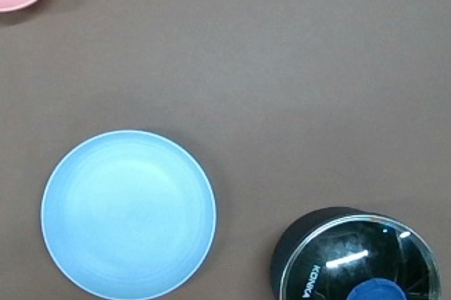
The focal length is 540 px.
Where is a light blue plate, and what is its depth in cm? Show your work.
Pixel: (129, 217)
Endpoints: (42, 215), (215, 215)
Size in the image = 215 − 42 = 173 px
Actual size ≈ 19.9 cm
Distance = focal length × actual size ÷ size in the image = 540 × 19.9 ÷ 173 = 62.1 cm
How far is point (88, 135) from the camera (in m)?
0.627
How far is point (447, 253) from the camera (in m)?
0.647
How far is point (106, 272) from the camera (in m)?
0.637
